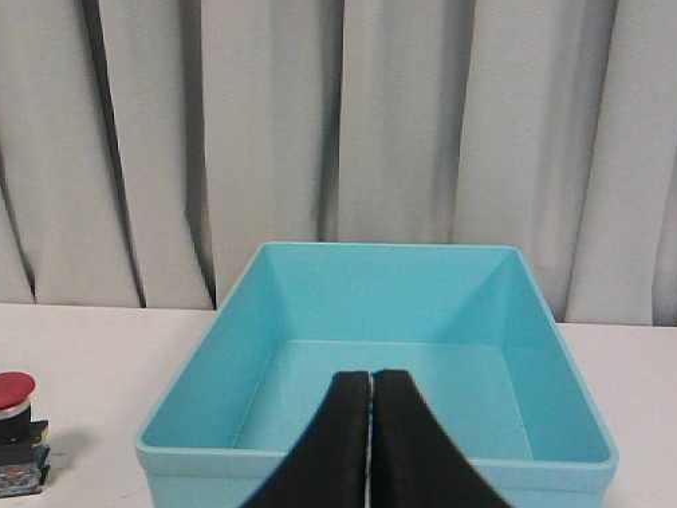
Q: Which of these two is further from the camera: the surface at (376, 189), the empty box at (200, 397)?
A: surface at (376, 189)
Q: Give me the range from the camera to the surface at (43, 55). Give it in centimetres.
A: 60.2
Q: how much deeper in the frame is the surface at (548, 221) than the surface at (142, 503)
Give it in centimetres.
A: 19.8
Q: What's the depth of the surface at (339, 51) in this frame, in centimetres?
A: 59.4
